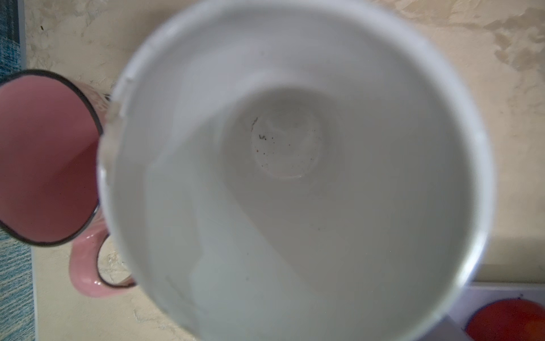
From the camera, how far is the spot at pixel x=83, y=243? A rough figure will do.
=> 11 centimetres.
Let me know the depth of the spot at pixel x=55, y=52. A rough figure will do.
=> It's roughly 23 centimetres from the lens.
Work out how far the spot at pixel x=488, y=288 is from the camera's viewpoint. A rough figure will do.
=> Estimated at 17 centimetres.
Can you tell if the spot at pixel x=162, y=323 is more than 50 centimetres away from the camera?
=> No
